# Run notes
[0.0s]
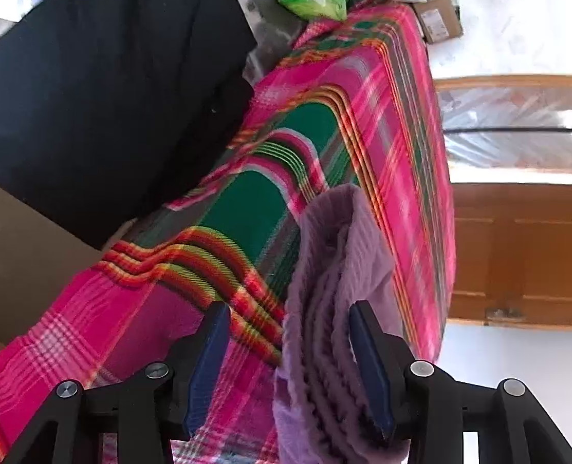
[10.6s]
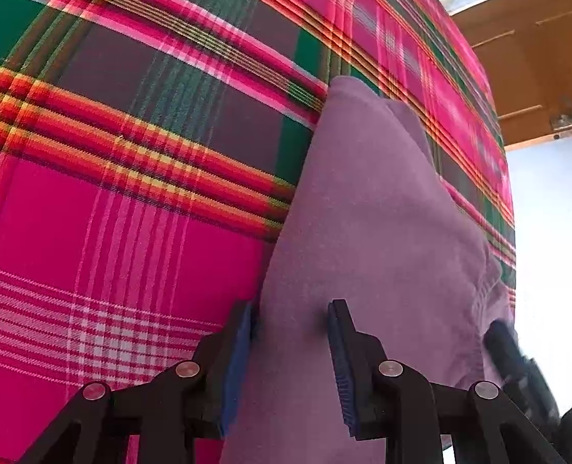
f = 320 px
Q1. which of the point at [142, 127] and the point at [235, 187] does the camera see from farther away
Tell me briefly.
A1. The point at [235, 187] is deeper.

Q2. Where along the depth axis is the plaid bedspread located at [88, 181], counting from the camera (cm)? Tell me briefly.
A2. The camera is 9.1 centimetres from the plaid bedspread located at [88, 181].

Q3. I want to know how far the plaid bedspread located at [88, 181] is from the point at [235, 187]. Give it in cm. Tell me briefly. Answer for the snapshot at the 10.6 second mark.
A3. They're about 5.9 centimetres apart.

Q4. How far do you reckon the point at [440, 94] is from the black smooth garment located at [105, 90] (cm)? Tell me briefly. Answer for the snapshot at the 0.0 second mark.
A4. Roughly 178.7 centimetres.

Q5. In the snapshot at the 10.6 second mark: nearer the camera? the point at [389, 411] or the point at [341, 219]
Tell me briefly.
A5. Should be the point at [389, 411].

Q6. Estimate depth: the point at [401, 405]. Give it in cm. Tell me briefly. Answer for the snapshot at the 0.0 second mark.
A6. I'd estimate 6.6 centimetres.

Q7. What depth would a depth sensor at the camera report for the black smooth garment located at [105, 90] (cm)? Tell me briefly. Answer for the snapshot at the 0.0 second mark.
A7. Around 15.8 centimetres.

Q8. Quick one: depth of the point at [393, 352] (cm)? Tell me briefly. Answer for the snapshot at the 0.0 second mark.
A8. Approximately 8.5 centimetres.

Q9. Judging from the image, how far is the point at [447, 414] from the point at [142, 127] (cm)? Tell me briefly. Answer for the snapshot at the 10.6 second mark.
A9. roughly 13.5 centimetres

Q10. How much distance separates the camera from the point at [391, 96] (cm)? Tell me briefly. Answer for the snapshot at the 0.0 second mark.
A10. Estimated at 28.7 centimetres.

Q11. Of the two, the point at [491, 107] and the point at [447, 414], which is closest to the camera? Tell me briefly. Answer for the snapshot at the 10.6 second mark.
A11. The point at [447, 414].

